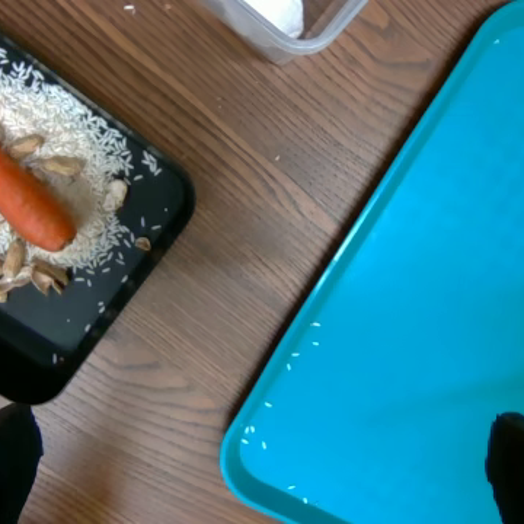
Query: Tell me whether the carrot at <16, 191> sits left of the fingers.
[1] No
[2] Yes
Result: [2]
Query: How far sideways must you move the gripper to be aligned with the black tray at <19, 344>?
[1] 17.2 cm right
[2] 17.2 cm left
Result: [2]
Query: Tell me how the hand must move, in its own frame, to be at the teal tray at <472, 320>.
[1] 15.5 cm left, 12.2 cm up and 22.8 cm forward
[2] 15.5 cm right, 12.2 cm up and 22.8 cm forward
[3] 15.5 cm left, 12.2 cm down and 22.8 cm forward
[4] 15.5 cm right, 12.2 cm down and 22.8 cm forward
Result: [4]
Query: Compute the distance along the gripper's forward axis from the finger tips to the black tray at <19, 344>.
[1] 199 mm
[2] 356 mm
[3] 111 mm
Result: [1]
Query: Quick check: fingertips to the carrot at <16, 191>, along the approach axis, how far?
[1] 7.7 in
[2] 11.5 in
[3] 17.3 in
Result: [1]
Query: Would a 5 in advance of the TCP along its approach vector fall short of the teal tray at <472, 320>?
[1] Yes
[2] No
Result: [1]
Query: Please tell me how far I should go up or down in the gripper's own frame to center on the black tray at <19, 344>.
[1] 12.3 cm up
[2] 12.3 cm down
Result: [2]
